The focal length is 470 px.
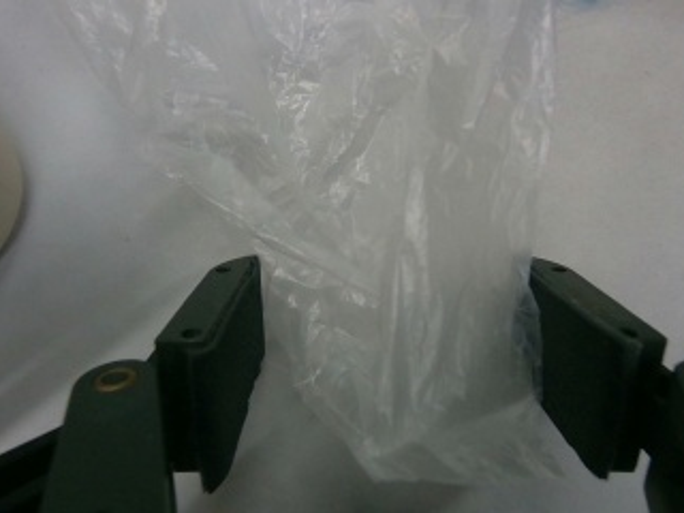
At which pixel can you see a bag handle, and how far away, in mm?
(398, 321), 92 mm

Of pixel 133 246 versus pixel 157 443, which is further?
pixel 133 246

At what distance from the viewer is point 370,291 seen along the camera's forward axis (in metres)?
0.094

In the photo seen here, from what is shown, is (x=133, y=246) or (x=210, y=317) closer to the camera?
(x=210, y=317)

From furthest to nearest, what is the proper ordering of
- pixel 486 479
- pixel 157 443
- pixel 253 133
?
pixel 253 133, pixel 486 479, pixel 157 443

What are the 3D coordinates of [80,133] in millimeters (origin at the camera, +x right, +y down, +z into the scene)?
(-73, -34, 129)

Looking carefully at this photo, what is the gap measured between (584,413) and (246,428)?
69mm

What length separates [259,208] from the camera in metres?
0.101

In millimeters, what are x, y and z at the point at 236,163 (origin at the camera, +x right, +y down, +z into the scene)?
(-24, -21, 105)

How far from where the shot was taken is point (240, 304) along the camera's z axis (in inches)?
3.07

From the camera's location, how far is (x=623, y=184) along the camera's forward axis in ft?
0.400

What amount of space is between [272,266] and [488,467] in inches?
2.24

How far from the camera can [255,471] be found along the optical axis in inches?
4.00

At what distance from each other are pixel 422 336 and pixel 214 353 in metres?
0.043

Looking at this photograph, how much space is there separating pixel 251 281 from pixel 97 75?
0.304 ft

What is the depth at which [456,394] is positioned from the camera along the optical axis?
0.089m

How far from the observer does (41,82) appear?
0.134 m

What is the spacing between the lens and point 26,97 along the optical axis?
0.133m
